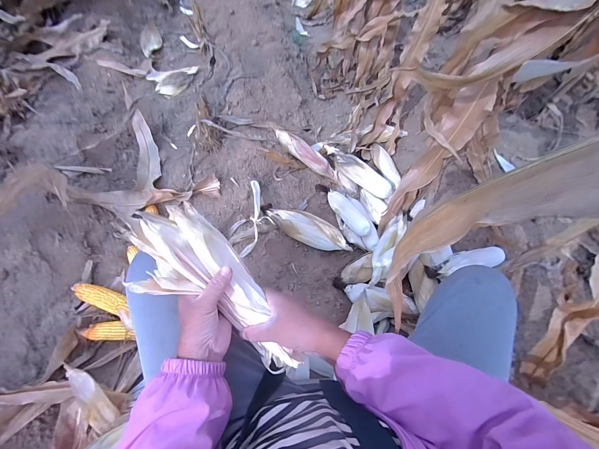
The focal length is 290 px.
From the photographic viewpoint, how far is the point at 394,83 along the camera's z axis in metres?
1.073

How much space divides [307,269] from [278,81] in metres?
0.940

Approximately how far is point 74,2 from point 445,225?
2.349 meters

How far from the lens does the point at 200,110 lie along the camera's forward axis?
1.030m

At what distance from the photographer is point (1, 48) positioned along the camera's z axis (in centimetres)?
130.2

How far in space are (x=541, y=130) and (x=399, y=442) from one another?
161.1cm

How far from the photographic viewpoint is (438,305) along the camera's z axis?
522 mm

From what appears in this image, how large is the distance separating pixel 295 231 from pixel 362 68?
87.9cm

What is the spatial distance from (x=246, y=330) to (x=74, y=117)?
1.282 metres

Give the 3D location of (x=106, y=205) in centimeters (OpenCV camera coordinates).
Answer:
(-70.5, -6.9, 104.6)

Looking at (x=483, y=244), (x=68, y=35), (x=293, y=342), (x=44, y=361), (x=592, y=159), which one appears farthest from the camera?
(x=68, y=35)

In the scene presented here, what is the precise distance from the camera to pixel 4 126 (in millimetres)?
1163

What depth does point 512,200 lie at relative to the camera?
0.173 meters

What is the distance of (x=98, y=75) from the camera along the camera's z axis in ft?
4.381

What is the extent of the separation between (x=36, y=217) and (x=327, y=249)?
98.0 centimetres

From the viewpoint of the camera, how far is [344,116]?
138.5 cm

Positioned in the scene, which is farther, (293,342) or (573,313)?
(573,313)

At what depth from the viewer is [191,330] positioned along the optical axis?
349 millimetres

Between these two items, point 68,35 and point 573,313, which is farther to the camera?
point 68,35

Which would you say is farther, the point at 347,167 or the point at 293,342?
the point at 347,167

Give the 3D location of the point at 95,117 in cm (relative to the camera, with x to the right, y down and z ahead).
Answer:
(-86.0, -45.0, 120.5)

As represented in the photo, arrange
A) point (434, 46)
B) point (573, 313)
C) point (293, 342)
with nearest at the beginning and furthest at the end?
point (293, 342), point (573, 313), point (434, 46)

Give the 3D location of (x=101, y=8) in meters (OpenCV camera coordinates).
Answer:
(-1.088, -1.185, 1.571)
